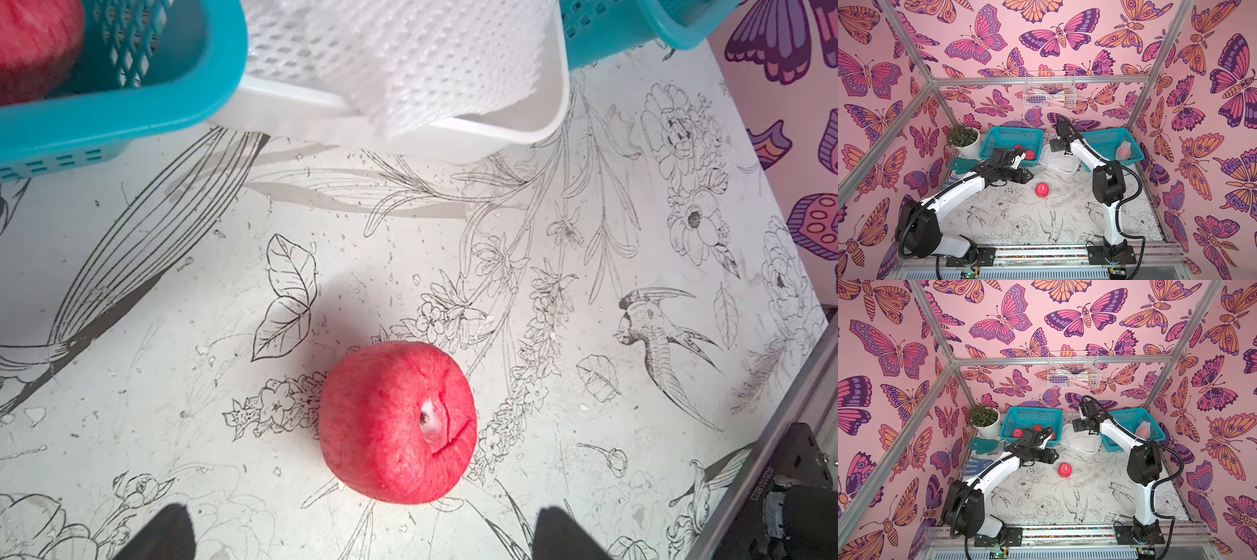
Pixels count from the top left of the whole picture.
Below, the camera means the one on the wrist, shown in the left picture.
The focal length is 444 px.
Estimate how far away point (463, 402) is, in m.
0.209
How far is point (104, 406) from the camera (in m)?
0.202
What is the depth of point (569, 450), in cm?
31.6
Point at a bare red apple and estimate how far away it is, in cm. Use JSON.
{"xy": [396, 421], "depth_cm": 18.4}
